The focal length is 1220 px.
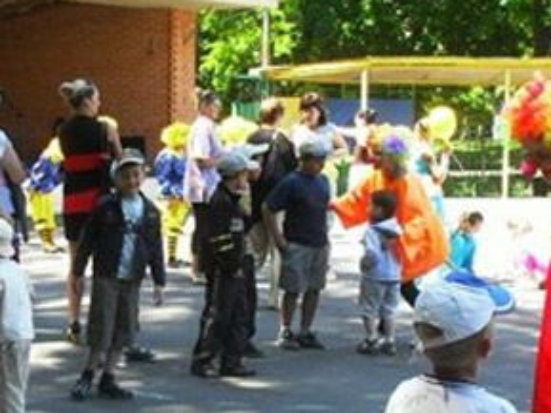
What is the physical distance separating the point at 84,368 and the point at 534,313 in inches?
202

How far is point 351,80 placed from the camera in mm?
27409

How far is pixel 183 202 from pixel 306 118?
5.69ft

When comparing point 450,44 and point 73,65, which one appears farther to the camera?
point 450,44

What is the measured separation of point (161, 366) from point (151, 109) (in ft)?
46.1

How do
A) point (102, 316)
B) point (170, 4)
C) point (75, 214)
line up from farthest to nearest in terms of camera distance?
point (170, 4)
point (75, 214)
point (102, 316)

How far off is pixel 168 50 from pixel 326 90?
11634 millimetres

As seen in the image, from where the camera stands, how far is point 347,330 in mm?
10493

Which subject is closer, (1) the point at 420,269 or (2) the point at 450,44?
(1) the point at 420,269

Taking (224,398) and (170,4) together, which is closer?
(224,398)

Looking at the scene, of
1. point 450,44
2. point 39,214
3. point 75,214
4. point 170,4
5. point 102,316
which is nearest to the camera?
point 102,316

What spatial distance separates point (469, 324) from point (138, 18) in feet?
65.5

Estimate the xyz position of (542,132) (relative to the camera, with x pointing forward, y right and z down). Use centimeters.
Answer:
(418, 89, -25)

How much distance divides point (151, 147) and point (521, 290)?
34.9ft

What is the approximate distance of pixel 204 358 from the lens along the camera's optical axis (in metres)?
8.50

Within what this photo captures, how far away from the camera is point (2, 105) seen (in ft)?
82.3

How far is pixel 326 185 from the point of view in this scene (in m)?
9.54

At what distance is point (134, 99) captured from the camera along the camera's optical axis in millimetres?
22773

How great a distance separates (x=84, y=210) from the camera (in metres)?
8.99

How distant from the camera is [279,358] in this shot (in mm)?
9206

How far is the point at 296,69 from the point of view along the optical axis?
25.4 metres

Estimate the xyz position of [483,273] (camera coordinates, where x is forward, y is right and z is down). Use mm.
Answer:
(14060, 2351, 762)

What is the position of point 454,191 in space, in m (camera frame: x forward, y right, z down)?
(30.02, 4.32, -0.36)
